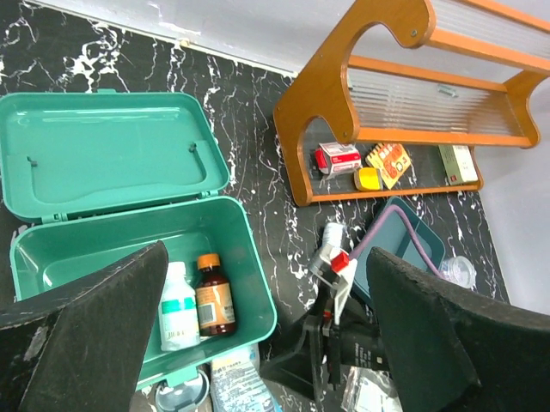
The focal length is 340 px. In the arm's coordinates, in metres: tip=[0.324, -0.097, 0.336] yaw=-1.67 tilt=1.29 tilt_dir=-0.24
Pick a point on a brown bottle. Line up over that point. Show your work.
Brown bottle: at (215, 302)
Where the gripper would land: (151, 310)
Error right in the picture ~ 0.067 m
Error up in the picture ~ 0.010 m
Picture right, in the arm's axes = (cos(yaw), sin(yaw)) = (cos(-1.67), sin(-1.67)) = (-0.099, -0.995)
Picture up, in the arm's axes = (-sin(yaw), cos(yaw)) = (0.995, -0.099)
Move = error right * picture right + error up * picture up = 0.067 * (-0.099, -0.995) + 0.010 * (0.995, -0.099) = (0.003, -0.068) m
Goal = tip + move = (0.324, -0.097) + (0.003, -0.068) = (0.327, -0.165) m
Distance to move = sqrt(0.003**2 + (-0.068)**2) = 0.068 m
Lined up before moving (within 0.02 m)? 0.068 >= 0.02, so no
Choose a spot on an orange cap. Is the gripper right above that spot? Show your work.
Orange cap: at (207, 261)
Where the gripper would land: (151, 310)
Error right in the picture ~ 0.056 m
Error up in the picture ~ 0.061 m
Picture right, in the arm's axes = (cos(yaw), sin(yaw)) = (cos(-1.67), sin(-1.67)) = (-0.099, -0.995)
Picture up, in the arm's axes = (-sin(yaw), cos(yaw)) = (0.995, -0.099)
Move = error right * picture right + error up * picture up = 0.056 * (-0.099, -0.995) + 0.061 * (0.995, -0.099) = (0.055, -0.062) m
Goal = tip + move = (0.324, -0.097) + (0.055, -0.062) = (0.379, -0.159) m
Distance to move = sqrt(0.055**2 + (-0.062)**2) = 0.083 m
Lined up (within 0.02 m)? 0.083 >= 0.02, so no
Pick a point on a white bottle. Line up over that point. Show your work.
White bottle: at (178, 319)
Where the gripper would land: (151, 310)
Error right in the picture ~ 0.025 m
Error up in the picture ~ -0.012 m
Picture right, in the arm's axes = (cos(yaw), sin(yaw)) = (cos(-1.67), sin(-1.67)) = (-0.099, -0.995)
Picture up, in the arm's axes = (-sin(yaw), cos(yaw)) = (0.995, -0.099)
Move = error right * picture right + error up * picture up = 0.025 * (-0.099, -0.995) + (-0.012) * (0.995, -0.099) = (-0.014, -0.024) m
Goal = tip + move = (0.324, -0.097) + (-0.014, -0.024) = (0.310, -0.121) m
Distance to move = sqrt((-0.014)**2 + (-0.024)**2) = 0.028 m
Lined up before moving (within 0.02 m)? 0.028 >= 0.02, so no
